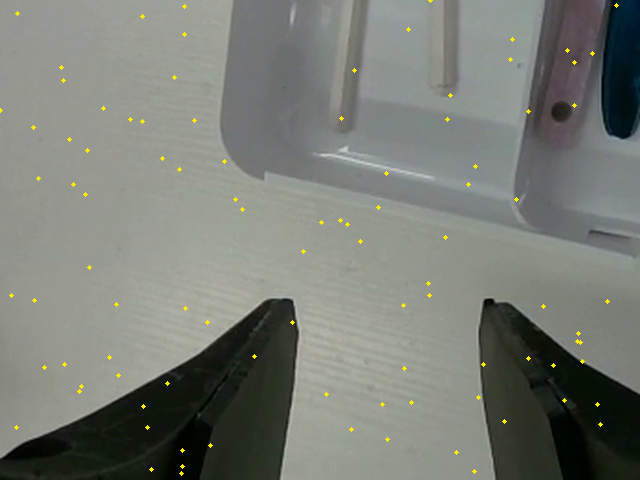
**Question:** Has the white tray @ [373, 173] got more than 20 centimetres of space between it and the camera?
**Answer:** Yes.

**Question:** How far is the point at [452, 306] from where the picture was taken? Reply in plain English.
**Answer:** Somewhere near 26.4 centimetres.

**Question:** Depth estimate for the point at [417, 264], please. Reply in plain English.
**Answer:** Its depth is about 26.5 centimetres.

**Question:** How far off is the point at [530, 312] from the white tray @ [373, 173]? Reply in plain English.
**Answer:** Close to 7.5 centimetres.

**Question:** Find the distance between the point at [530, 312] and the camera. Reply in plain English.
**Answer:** It's about 25.4 centimetres away.

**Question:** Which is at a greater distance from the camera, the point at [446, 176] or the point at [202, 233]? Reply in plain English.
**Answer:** The point at [202, 233], by depth.

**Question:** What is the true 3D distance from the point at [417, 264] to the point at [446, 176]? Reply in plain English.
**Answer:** Approximately 3.5 centimetres.

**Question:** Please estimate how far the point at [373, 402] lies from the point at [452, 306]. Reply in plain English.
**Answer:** Close to 5.3 centimetres.

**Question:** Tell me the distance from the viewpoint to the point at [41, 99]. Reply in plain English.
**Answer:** Somewhere near 30.8 centimetres.

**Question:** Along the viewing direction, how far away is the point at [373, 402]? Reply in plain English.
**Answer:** It's 28.7 centimetres away.

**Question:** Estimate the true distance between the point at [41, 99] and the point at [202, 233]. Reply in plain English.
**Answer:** Somewhere around 8.9 centimetres.

